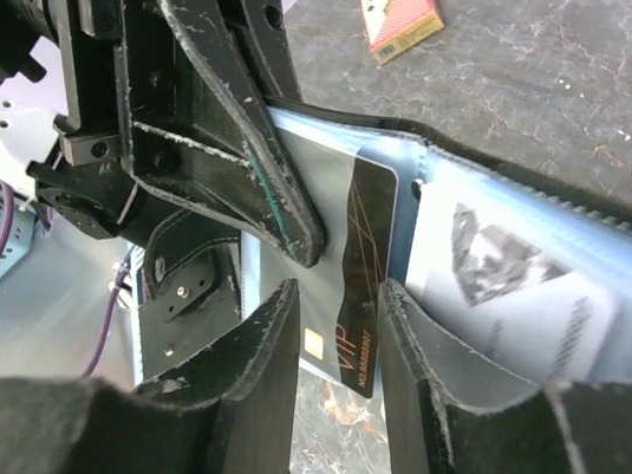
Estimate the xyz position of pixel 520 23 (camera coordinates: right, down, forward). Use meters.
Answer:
(0.157, -0.164, 0.380)

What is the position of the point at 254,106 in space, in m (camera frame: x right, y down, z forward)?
(-0.018, -0.039, 0.155)

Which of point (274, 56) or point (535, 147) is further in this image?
point (535, 147)

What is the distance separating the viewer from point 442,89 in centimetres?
40.0

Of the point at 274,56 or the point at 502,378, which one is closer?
the point at 502,378

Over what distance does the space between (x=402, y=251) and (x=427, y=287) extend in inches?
0.48

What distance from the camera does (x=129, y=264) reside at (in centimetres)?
57.4

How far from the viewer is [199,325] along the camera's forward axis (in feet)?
1.47

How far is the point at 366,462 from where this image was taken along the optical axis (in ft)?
0.97

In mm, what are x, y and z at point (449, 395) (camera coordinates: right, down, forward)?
(18, 21, 67)

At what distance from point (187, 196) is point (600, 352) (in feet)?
0.45

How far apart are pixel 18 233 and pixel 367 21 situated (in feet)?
1.96

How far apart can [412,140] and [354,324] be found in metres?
0.06

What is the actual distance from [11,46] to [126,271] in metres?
0.34

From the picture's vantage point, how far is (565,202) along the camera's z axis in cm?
10.2

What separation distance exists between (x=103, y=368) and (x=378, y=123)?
463 mm

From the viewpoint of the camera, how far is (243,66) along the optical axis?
0.16m

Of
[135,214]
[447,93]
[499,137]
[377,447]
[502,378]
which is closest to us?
[502,378]

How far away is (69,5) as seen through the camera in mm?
163

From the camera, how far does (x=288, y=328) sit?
0.12 metres

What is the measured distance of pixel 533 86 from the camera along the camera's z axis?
345 millimetres

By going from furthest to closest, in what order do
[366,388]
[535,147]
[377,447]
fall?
[535,147] → [377,447] → [366,388]

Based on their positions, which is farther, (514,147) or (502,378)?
(514,147)
